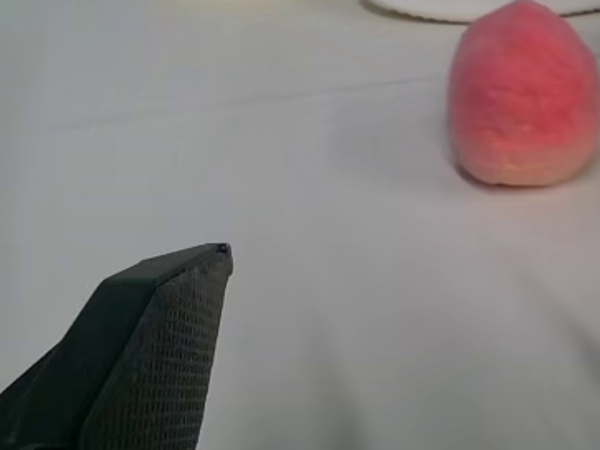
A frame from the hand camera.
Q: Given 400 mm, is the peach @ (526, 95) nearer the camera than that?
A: yes
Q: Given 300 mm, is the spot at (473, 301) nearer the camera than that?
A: yes
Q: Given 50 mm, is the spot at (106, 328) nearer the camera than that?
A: no
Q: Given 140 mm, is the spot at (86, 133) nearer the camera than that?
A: no
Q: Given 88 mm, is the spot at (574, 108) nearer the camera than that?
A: no
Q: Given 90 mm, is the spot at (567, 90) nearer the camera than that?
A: no
